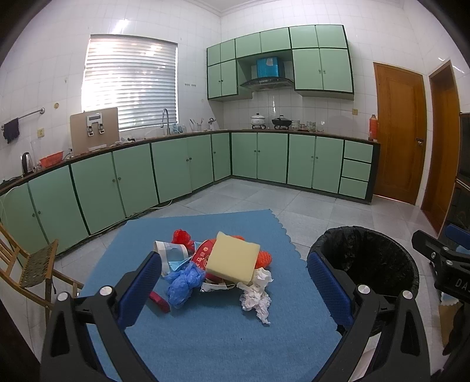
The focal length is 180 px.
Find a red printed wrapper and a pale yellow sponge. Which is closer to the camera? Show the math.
Red printed wrapper: pixel (202, 255), depth ≈ 37.4 cm
Pale yellow sponge: pixel (233, 259), depth ≈ 32.2 cm
Depths: 32.2 < 37.4
Closer to the camera: pale yellow sponge
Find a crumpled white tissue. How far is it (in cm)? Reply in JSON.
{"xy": [255, 296], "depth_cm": 29.2}
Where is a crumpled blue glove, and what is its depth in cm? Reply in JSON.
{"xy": [184, 281], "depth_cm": 29.4}
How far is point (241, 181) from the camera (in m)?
2.670
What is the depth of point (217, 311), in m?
0.294
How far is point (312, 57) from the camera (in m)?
1.557
